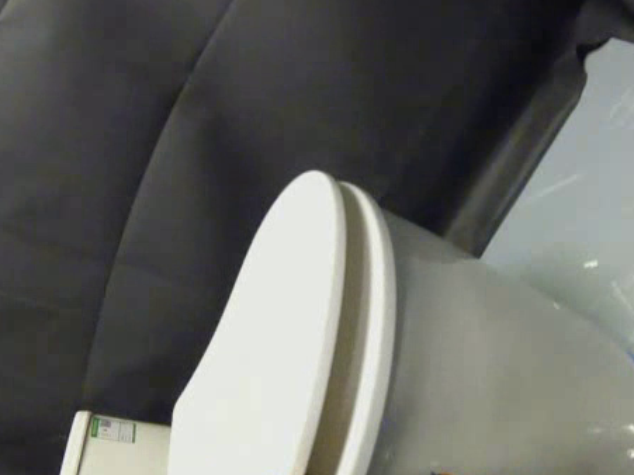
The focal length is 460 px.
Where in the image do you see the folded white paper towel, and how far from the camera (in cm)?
folded white paper towel not visible
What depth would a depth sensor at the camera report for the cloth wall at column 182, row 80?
62.1 cm
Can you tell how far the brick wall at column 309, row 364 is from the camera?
no brick wall visible
